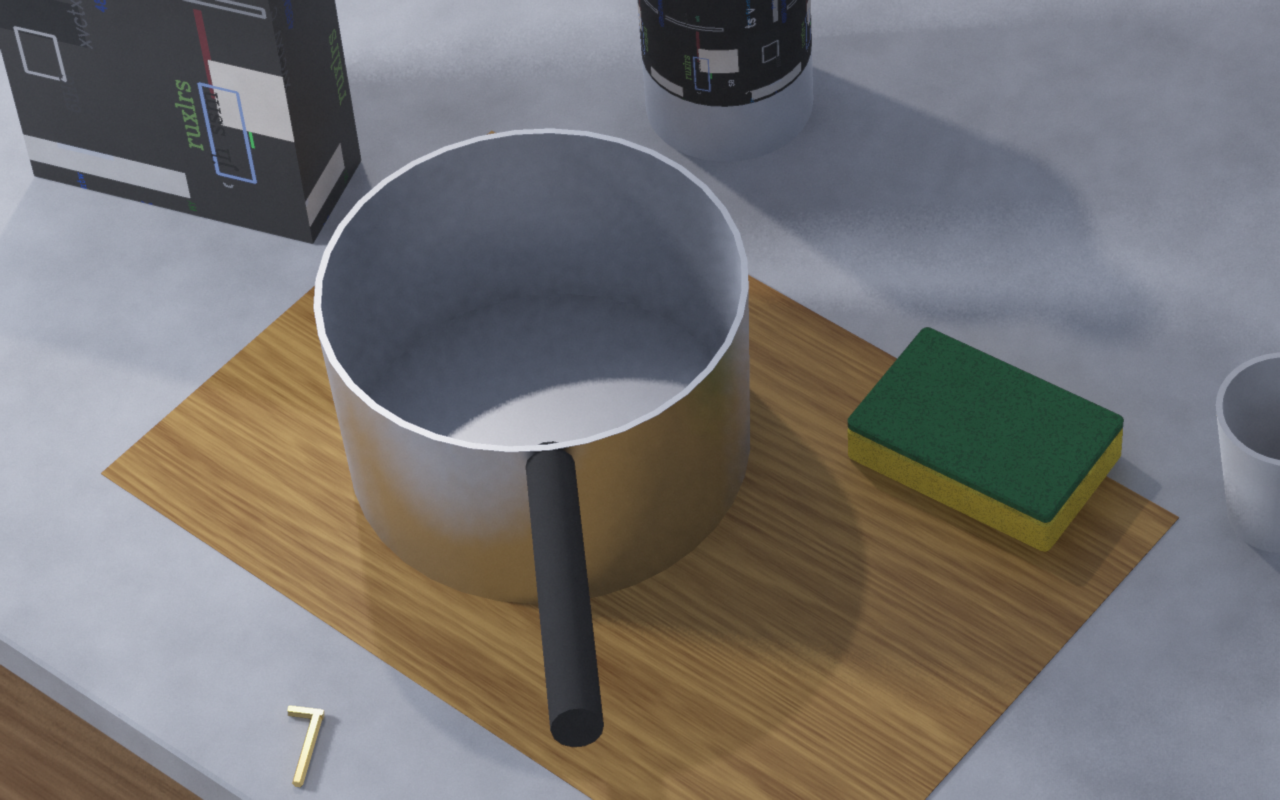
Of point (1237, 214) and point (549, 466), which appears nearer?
point (549, 466)

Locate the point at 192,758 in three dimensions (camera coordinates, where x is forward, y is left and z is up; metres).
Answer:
(1.626, 0.203, -0.162)

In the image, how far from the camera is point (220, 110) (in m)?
1.77

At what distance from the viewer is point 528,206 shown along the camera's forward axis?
1.75m

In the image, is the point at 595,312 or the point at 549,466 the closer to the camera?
the point at 549,466

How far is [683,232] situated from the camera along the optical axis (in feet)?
5.63

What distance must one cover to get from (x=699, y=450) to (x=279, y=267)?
11.55 inches

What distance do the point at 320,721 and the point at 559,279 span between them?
277 mm

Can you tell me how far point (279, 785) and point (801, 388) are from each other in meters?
0.33

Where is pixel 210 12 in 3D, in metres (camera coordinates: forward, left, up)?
(1.721, 0.206, 0.186)

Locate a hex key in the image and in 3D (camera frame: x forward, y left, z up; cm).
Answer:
(308,741), at (162.3, 15.0, -15.4)

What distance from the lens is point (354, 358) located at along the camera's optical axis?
5.653ft

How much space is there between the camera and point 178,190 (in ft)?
6.02

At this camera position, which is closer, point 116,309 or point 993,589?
point 993,589

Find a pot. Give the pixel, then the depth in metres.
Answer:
(535, 349), 1.768 metres

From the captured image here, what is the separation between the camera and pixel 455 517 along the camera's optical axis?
1.63 meters

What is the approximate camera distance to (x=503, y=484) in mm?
1601

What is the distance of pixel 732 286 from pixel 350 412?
0.19 m

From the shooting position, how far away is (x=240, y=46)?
5.683ft
